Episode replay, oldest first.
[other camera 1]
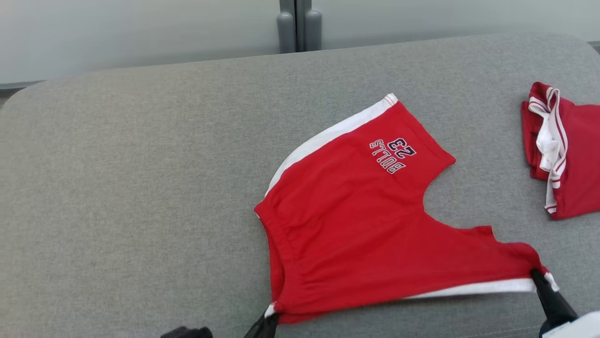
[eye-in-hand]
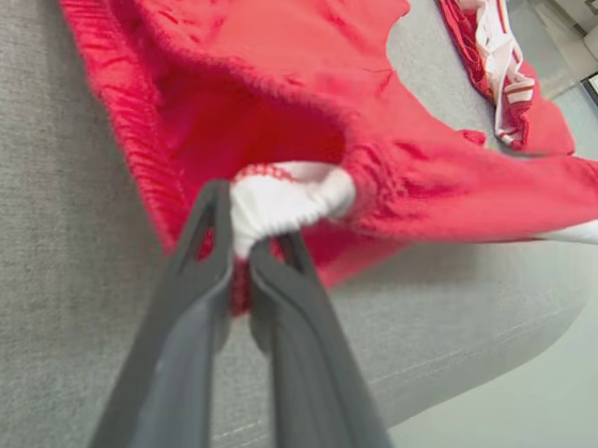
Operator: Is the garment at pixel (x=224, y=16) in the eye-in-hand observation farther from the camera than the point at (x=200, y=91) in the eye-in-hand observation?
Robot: yes
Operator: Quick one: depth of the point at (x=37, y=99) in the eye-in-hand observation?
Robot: 151 mm
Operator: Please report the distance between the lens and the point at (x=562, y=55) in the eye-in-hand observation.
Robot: 3689 mm
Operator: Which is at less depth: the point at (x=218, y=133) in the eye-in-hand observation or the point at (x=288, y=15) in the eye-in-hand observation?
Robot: the point at (x=218, y=133) in the eye-in-hand observation
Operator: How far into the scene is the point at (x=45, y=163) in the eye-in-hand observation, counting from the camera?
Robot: 149 mm
